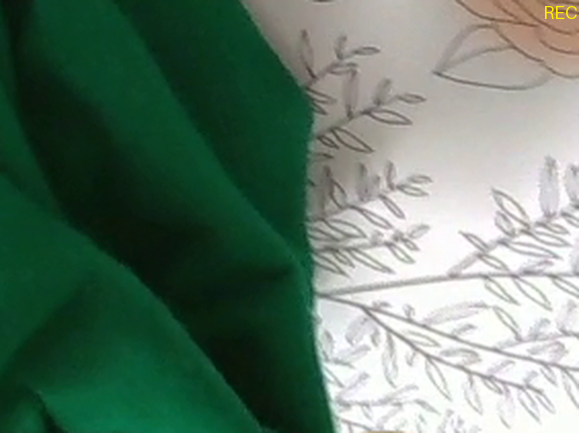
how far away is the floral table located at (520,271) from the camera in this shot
134 millimetres

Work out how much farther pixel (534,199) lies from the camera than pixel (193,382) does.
37 millimetres

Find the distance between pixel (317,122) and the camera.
129 millimetres

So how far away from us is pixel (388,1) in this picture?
124 millimetres

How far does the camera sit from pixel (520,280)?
135 millimetres

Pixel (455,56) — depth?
126 millimetres

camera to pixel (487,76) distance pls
126 millimetres

